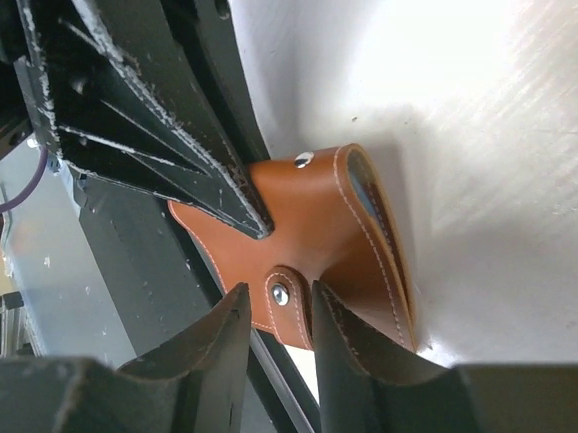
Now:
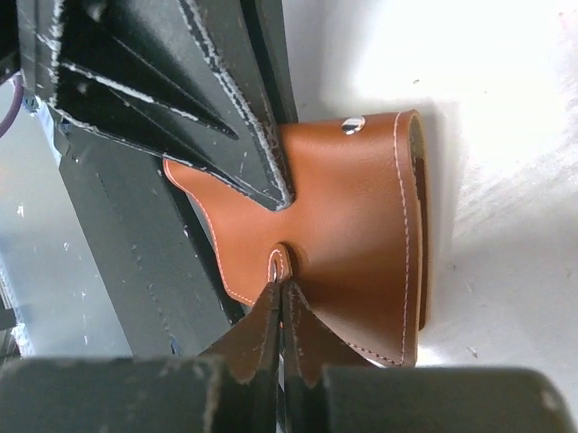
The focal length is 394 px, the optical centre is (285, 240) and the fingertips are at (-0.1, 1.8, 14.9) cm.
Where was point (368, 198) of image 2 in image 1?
[329, 221]
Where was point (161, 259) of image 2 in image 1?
[169, 292]
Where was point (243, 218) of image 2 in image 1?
[237, 247]
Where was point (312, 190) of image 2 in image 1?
[285, 218]
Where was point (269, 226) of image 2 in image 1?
[261, 253]
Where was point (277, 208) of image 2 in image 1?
[258, 237]
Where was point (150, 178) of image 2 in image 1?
[155, 220]
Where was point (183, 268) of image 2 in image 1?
[188, 298]
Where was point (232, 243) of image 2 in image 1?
[232, 270]
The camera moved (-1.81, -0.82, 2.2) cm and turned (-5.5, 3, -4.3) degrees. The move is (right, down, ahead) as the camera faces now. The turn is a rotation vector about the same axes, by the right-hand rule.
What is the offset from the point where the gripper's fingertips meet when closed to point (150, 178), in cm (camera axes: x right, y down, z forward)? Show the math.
Match in image 1: (155, 220)
Lens distortion: small
With the camera's turn undone = (155, 220) rotated by (5.5, -3, 4.3) degrees = (134, 170)
Disparity in x = 134 − 150 = -16 px
Pixels from centre = 134 − 285 = -151 px
Depth = (focal length × move right − pixels from centre × move ahead) / disparity = (394 × (-1.81) − (-151) × 2.2) / (-16) = (-713.14 − (-332.2)) / (-16) = -380.94 / (-16) = 23.8 cm
Right of the camera = (x − centre x) × depth / focal length = (150 − 285) × 23.8 / 394 = -8.2 cm
Down from the camera = (y − centre y) × depth / focal length = (178 − 240) × 23.8 / 394 = -3.7 cm
From the fingertips = (right, down, depth) − fingertips = (-8.2, -3.7, 23.8) − (-0.1, 1.8, 14.9) = (-8.1, -5.5, 8.9) cm
Would closing now pinch that exact spot? no
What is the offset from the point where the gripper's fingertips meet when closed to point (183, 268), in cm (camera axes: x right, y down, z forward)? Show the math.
Match in image 1: (188, 298)
Lens distortion: small
With the camera's turn undone = (188, 298) rotated by (5.5, -3, 4.3) degrees = (164, 252)
Disparity in x = 164 − 183 = -19 px
Pixels from centre = 164 − 285 = -121 px
Depth = (focal length × move right − pixels from centre × move ahead) / disparity = (394 × (-1.81) − (-121) × 2.2) / (-19) = (-713.14 − (-266.2)) / (-19) = -446.94 / (-19) = 23.5 cm
Right of the camera = (x − centre x) × depth / focal length = (183 − 285) × 23.5 / 394 = -6.1 cm
Down from the camera = (y − centre y) × depth / focal length = (268 − 240) × 23.5 / 394 = 1.7 cm
From the fingertips = (right, down, depth) − fingertips = (-6.1, 1.7, 23.5) − (-0.1, 1.8, 14.9) = (-6.0, -0.1, 8.6) cm
Would closing now pinch that exact spot? no
